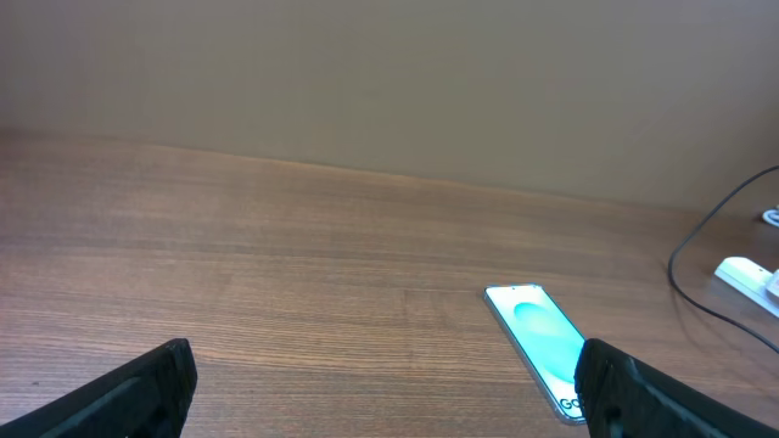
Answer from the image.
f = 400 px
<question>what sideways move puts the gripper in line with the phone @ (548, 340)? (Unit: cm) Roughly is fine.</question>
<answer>14 cm right.</answer>
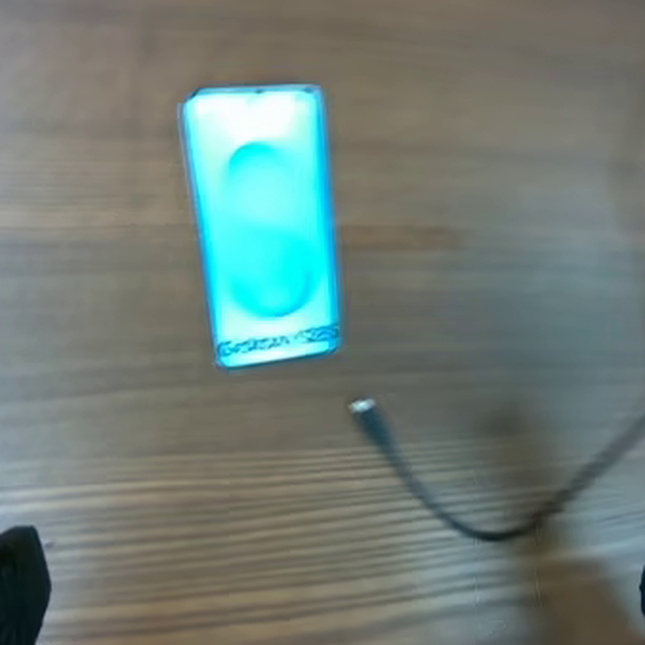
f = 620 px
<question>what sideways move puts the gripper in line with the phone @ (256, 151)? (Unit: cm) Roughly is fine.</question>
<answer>5 cm left.</answer>
